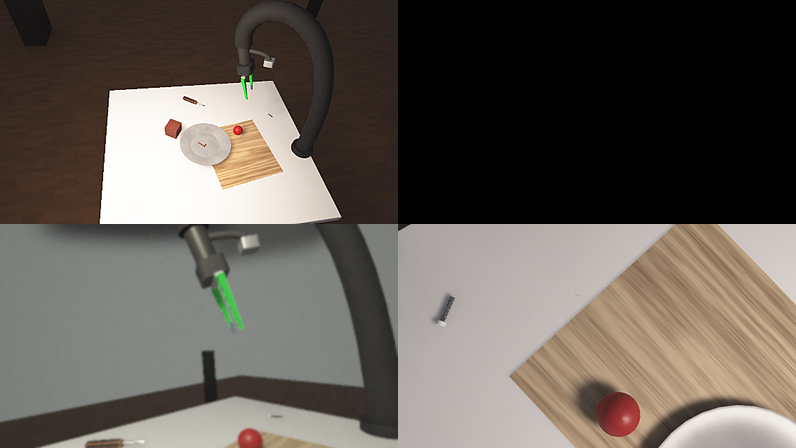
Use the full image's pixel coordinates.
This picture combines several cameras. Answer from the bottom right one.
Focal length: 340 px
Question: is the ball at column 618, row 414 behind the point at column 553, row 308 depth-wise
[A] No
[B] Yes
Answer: A

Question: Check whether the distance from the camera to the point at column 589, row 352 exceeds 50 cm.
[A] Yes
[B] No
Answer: B

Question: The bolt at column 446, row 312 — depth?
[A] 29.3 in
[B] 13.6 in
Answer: B

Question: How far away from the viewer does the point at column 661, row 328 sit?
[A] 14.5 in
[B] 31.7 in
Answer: A

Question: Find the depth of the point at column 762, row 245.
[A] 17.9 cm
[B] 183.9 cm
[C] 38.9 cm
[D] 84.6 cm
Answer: C

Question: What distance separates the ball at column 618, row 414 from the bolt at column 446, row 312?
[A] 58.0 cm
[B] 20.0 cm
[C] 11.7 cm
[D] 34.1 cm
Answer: B

